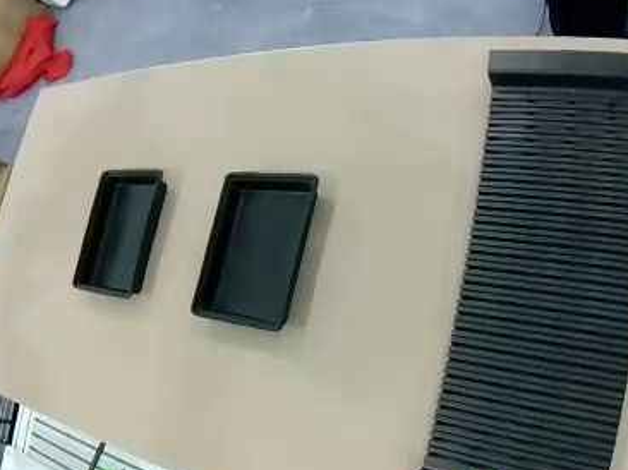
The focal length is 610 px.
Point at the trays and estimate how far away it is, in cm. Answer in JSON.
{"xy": [119, 232], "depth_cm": 91.1}
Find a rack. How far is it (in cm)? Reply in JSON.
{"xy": [548, 268], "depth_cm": 55.3}
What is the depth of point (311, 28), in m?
1.926
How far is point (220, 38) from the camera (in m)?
2.142
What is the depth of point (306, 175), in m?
0.712
